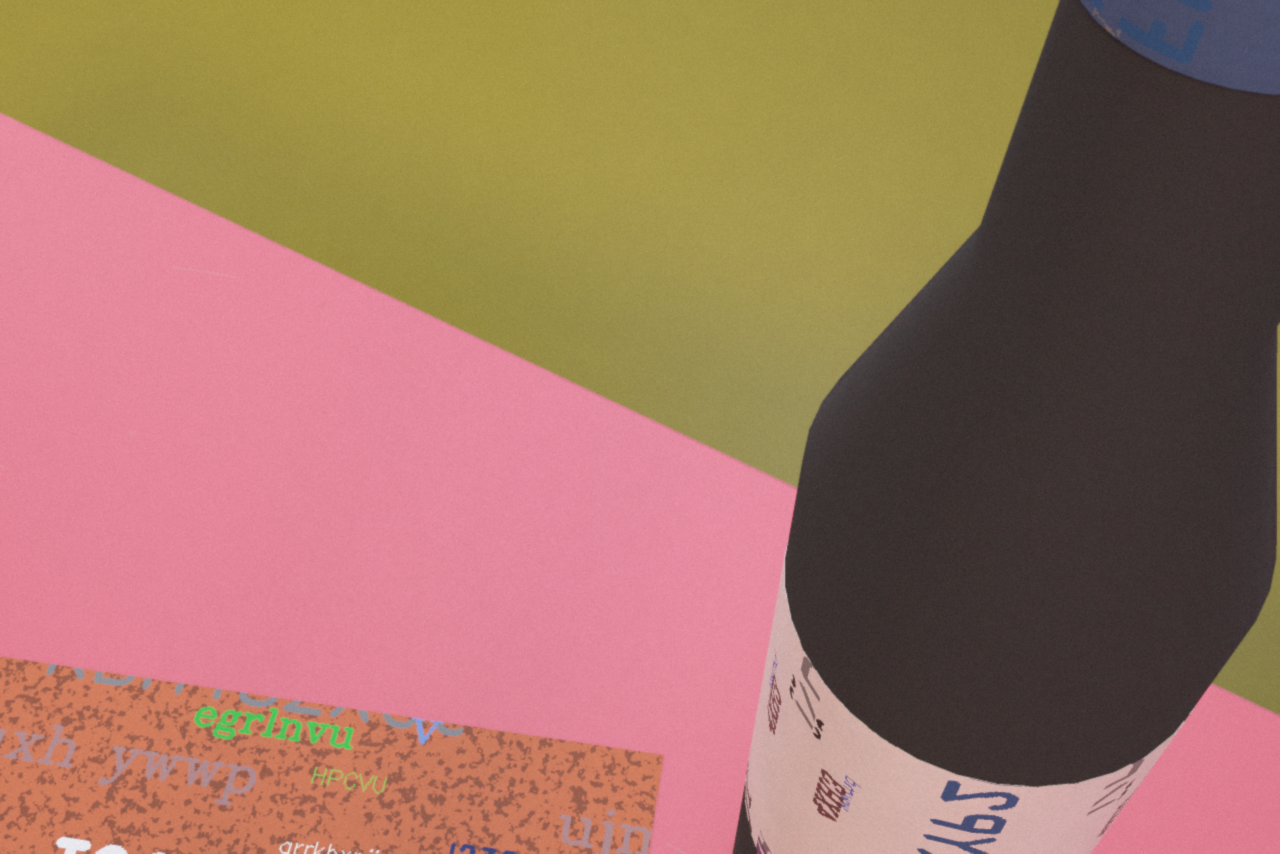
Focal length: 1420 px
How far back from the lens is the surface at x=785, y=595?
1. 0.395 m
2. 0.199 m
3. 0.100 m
2.
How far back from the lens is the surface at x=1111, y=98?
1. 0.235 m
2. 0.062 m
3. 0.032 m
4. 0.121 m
4.
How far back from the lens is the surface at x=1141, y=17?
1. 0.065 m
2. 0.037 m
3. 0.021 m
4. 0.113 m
4.
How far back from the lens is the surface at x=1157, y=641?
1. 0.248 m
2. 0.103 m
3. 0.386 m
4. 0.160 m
4.
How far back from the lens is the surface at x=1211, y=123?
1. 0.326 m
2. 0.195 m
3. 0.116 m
3.
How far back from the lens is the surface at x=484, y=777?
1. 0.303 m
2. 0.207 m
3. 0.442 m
1.
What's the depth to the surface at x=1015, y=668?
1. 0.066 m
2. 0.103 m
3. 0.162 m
3.
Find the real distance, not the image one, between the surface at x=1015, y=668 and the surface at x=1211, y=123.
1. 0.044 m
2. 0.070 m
2.
